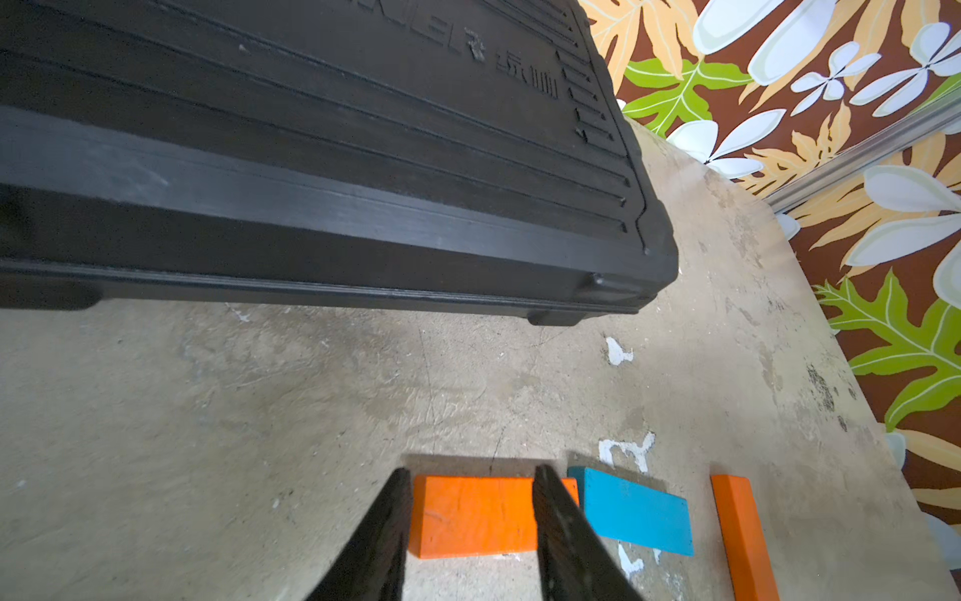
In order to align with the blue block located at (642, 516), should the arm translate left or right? Right
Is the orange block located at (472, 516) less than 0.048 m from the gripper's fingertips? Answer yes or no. No
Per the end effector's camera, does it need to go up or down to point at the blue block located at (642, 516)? Down
